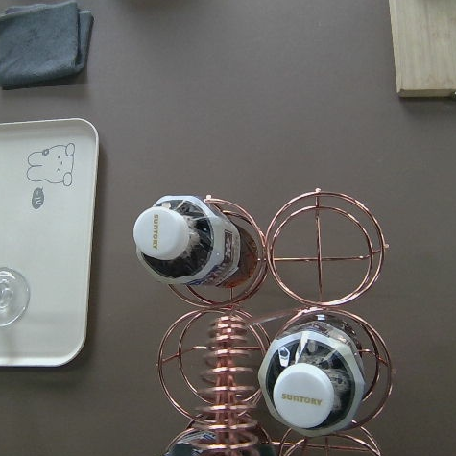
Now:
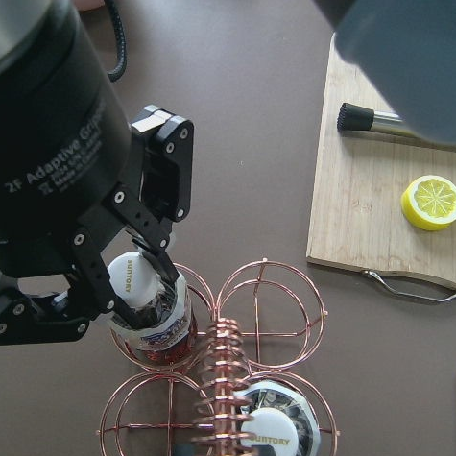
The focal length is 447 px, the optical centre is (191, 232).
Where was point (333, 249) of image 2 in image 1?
[422, 78]
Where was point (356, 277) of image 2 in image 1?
[446, 102]
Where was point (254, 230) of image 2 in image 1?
[345, 80]
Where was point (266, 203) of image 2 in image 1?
[350, 54]
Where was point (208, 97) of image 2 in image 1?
out of view
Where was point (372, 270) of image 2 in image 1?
out of view
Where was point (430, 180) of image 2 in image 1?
out of view
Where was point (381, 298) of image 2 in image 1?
out of view
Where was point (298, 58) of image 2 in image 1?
out of view
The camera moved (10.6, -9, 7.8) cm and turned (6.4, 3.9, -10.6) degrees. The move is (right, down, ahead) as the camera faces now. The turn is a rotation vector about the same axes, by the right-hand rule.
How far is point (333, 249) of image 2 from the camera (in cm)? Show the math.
In image 1: (422, 78)
Lens distortion: small
Without the rotation = (422, 78) rotated by (-6.4, -3.9, 10.6) degrees = (398, 175)
Parallax in y = 175 − 249 = -74 px
Pixels from centre = 175 − 232 = -57 px
Depth = (focal length × move down − pixels from centre × move ahead) / parallax = (447 × (-9) − (-57) × 7.8) / (-74) = (-4023 − (-444.6)) / (-74) = -3578.4 / (-74) = 48.4 cm
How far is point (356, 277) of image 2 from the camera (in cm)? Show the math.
In image 1: (446, 102)
Lens distortion: small
Without the rotation = (446, 102) rotated by (-6.4, -3.9, 10.6) degrees = (417, 201)
Parallax in y = 201 − 277 = -76 px
Pixels from centre = 201 − 232 = -31 px
Depth = (focal length × move down − pixels from centre × move ahead) / parallax = (447 × (-9) − (-31) × 7.8) / (-76) = (-4023 − (-241.8)) / (-76) = -3781.2 / (-76) = 49.8 cm
